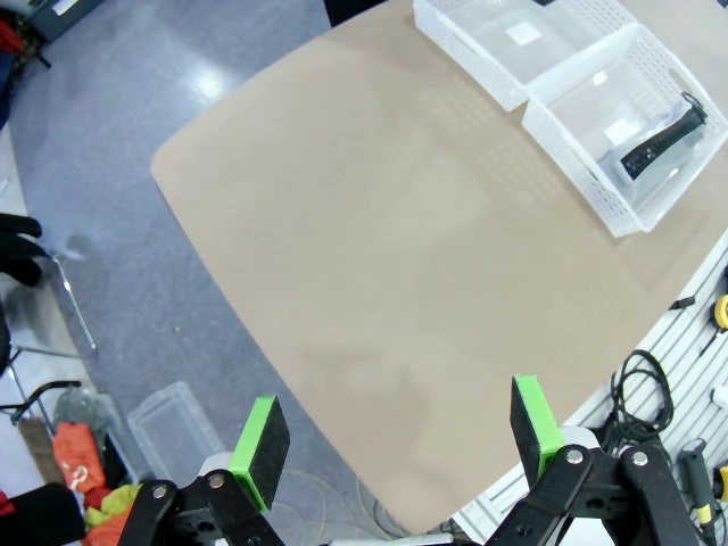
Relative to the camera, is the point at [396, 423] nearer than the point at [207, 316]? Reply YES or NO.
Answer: YES
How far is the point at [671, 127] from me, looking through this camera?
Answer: Close to 15 in.
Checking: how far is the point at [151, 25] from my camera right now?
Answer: 65 in.
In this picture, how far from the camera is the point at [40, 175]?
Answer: That's 61 in.
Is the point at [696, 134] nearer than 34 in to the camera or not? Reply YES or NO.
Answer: YES
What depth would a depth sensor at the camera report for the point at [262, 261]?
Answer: The point at [262, 261] sits about 19 in away.
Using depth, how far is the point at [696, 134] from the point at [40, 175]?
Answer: The distance is about 94 in.
